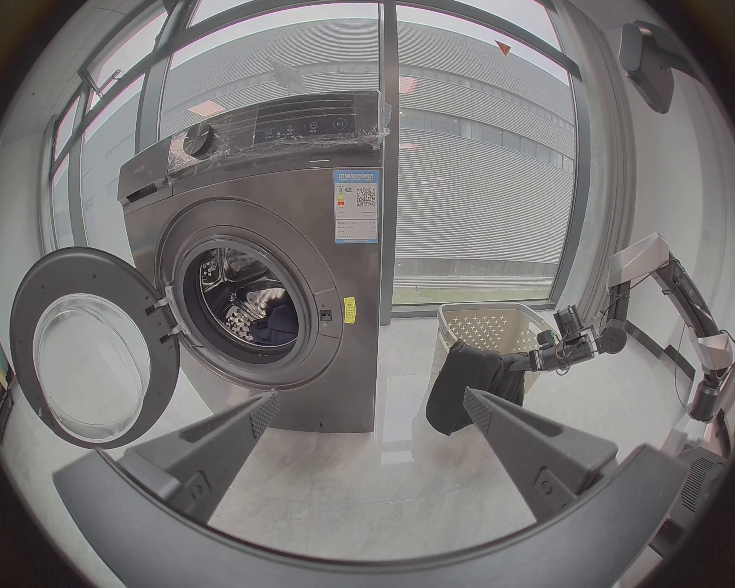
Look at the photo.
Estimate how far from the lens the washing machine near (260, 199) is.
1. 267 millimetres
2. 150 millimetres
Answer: 1
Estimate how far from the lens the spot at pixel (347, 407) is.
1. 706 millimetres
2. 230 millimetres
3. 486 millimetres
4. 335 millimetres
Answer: 3
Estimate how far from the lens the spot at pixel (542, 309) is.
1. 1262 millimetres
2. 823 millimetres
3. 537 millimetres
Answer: 1
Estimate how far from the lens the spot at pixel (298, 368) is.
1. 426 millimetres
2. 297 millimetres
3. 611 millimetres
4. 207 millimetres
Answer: 1
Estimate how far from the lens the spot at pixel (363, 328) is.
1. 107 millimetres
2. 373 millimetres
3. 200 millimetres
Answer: 2
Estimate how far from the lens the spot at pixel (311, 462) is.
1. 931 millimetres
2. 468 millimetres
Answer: 2
